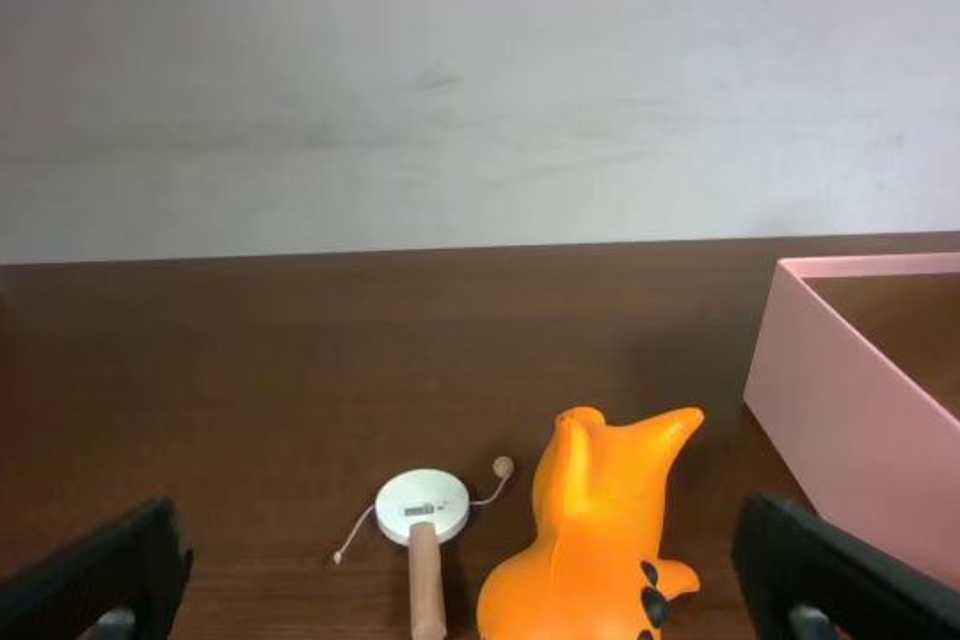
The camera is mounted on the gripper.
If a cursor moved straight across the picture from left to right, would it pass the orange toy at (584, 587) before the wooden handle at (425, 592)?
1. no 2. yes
1
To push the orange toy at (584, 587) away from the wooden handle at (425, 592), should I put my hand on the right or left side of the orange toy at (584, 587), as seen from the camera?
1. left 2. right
1
